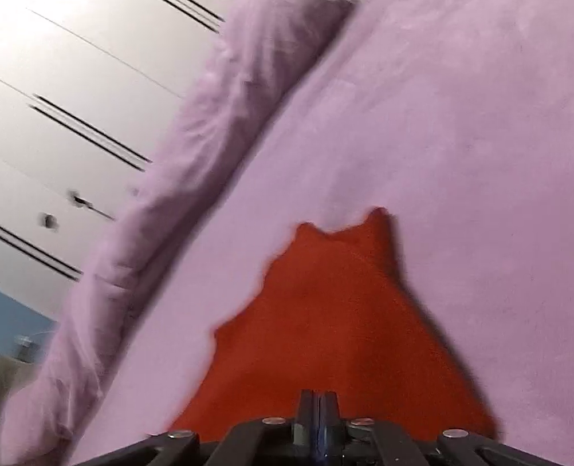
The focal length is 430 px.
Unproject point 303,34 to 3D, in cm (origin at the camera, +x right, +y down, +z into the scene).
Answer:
(2.4, -36.3, 71.6)

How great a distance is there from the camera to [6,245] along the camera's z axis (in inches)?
84.58

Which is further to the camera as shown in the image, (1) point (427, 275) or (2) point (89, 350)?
(2) point (89, 350)

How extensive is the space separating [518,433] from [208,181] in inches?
28.46

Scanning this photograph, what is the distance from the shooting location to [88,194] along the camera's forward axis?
2131mm

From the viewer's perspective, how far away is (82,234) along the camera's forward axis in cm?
221.3

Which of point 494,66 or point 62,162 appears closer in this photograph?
point 494,66

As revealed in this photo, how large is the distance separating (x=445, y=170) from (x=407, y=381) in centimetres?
14.3

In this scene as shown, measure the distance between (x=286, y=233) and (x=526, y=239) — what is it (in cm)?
27.0

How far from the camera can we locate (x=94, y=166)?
2075mm

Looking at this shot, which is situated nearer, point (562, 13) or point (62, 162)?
point (562, 13)

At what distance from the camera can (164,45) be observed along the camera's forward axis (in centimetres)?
188.1

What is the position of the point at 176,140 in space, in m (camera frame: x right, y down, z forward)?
(-0.225, -0.194, 0.842)

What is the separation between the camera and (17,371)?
5.626 ft

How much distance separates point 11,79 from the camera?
1.793 meters

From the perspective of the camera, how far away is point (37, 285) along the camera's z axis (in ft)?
7.525

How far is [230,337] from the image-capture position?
0.367 metres

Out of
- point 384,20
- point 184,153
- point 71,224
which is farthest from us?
point 71,224

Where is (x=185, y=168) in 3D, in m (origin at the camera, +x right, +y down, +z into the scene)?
(-0.191, -0.125, 0.788)

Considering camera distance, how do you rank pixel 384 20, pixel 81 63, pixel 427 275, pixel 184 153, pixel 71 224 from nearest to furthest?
pixel 427 275
pixel 384 20
pixel 184 153
pixel 81 63
pixel 71 224

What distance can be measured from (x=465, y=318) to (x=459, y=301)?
0.011 metres

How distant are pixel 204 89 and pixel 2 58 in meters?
1.713

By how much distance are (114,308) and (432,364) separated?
2.821 ft
